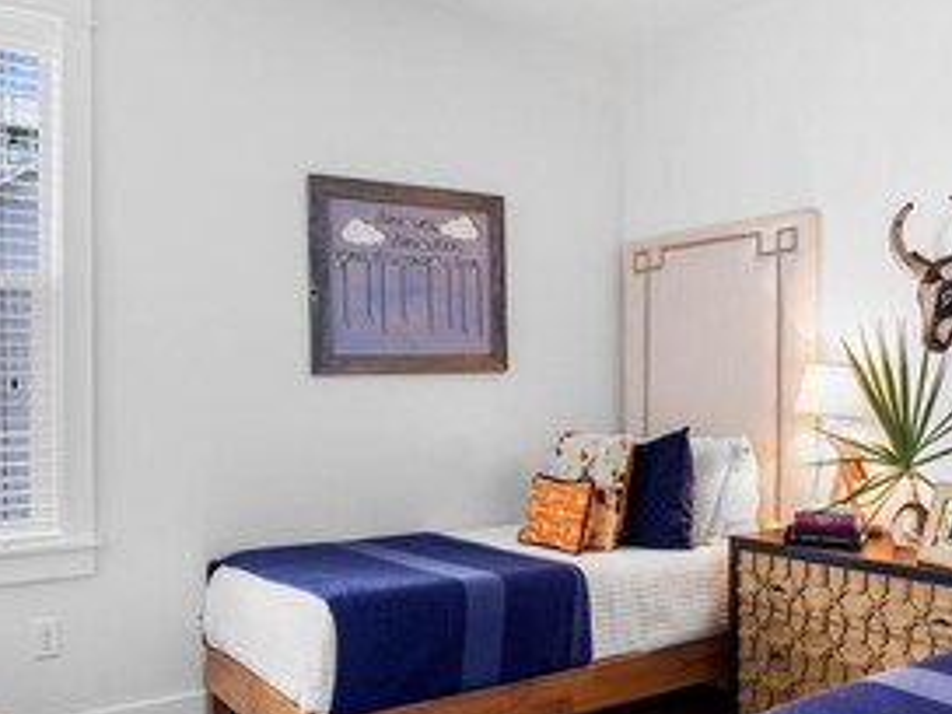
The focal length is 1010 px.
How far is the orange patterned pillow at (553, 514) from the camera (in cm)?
357.6
